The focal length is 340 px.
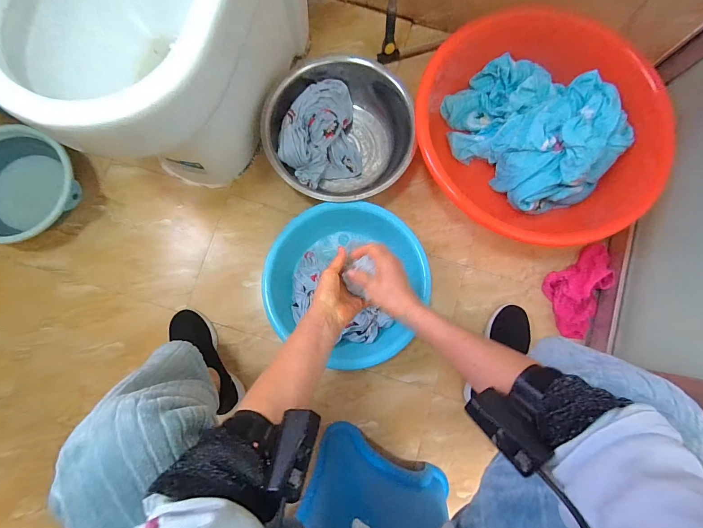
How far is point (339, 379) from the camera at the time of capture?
2.480 feet

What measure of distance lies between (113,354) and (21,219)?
0.40 m

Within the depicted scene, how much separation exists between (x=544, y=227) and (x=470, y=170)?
0.23 meters

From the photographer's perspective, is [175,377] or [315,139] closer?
[175,377]

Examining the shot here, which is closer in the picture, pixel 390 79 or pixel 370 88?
pixel 390 79

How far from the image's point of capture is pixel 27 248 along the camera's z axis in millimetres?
846

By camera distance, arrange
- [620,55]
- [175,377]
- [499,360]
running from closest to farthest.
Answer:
[499,360] → [175,377] → [620,55]

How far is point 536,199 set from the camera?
0.76m

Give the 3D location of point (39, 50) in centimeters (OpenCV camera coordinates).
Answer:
(-49.7, -34.1, 53.4)

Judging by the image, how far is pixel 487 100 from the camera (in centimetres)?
83.0

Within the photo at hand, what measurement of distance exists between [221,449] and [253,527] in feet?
0.21

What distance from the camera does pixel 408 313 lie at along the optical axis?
414 mm

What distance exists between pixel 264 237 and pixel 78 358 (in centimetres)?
47.9

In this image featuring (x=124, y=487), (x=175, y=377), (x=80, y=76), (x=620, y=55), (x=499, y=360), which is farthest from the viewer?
(x=620, y=55)

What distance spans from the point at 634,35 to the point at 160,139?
1031mm

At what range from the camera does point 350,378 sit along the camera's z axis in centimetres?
76.3

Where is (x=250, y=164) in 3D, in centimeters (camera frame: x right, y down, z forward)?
(-24.9, -24.7, 82.9)

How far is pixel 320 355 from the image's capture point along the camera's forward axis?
1.359ft

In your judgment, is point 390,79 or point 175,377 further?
point 390,79

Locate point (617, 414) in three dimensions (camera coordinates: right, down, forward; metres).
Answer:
(0.216, 0.122, 0.271)

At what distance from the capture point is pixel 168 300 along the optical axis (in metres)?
0.81

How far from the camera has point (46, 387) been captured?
2.340ft

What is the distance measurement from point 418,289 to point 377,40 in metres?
0.70
